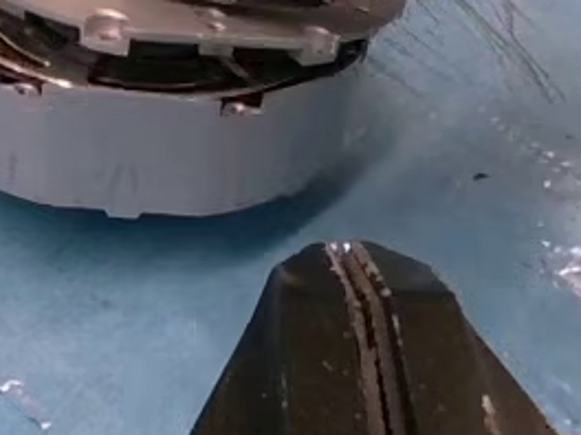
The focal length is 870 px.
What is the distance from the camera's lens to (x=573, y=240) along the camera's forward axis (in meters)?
0.191

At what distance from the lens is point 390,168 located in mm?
199

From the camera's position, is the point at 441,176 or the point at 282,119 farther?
the point at 441,176

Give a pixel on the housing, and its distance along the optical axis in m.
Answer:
(111, 130), 0.143 m

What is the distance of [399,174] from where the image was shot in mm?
197

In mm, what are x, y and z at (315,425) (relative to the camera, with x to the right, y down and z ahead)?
(2, 16, 67)

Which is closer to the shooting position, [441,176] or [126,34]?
[126,34]

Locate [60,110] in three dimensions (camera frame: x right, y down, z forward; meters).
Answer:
(-0.038, -0.017, 0.140)

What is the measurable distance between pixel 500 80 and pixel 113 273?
0.119 meters

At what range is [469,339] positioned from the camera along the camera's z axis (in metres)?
0.078

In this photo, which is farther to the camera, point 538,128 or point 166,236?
point 538,128

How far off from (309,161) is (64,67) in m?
0.049

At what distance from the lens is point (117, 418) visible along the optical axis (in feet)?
0.474

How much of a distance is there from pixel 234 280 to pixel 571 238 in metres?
0.076

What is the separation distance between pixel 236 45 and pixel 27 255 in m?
0.059

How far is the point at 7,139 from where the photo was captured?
0.475 feet

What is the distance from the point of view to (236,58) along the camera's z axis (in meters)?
0.147

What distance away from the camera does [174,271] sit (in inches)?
6.58
